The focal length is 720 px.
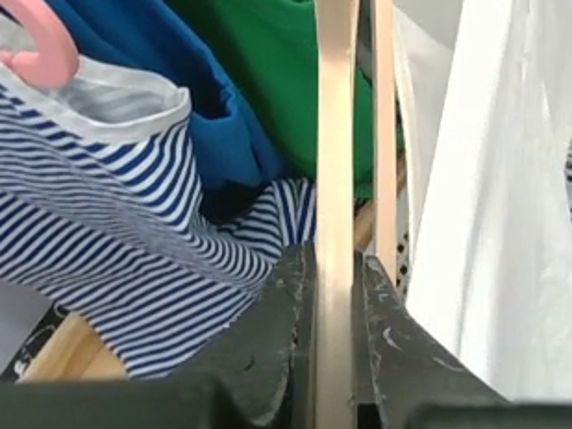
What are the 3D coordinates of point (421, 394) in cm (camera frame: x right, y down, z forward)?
(1.6, 2.1, 8.3)

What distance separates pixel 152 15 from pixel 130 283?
295mm

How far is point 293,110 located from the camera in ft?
1.597

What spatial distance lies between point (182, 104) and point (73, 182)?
111 millimetres

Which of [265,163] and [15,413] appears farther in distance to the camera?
[265,163]

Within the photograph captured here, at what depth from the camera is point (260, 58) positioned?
44.9 centimetres

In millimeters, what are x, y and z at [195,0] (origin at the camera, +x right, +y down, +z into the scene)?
(-53, -127, 428)

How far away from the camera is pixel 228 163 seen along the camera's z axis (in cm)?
47.9

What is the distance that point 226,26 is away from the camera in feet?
1.425

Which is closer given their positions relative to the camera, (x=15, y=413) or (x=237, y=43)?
(x=15, y=413)

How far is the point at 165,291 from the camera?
614 mm

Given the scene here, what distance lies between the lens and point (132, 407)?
1.62 inches

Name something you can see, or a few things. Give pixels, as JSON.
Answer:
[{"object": "wooden hanger", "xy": [335, 189]}]

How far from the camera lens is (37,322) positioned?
815 mm

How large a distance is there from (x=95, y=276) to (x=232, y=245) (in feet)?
0.709

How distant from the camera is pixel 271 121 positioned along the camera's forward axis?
51.0cm

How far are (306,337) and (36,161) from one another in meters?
0.368

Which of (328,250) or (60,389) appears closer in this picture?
(60,389)
